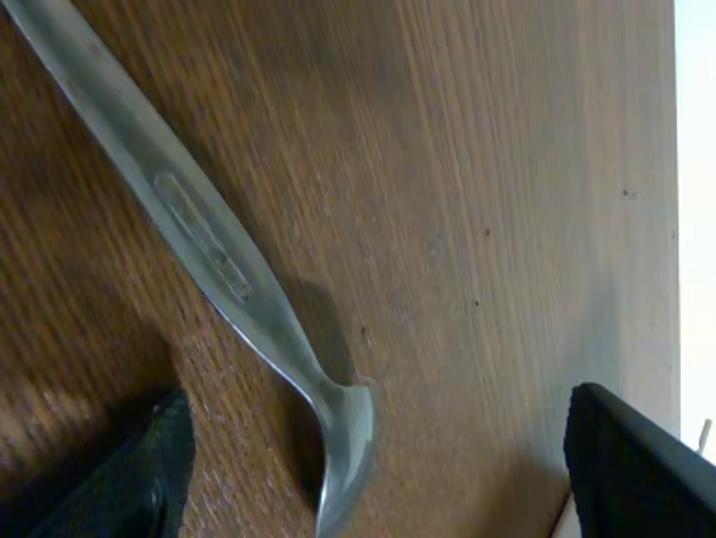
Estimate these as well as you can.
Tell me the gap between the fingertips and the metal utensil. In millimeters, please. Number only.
42

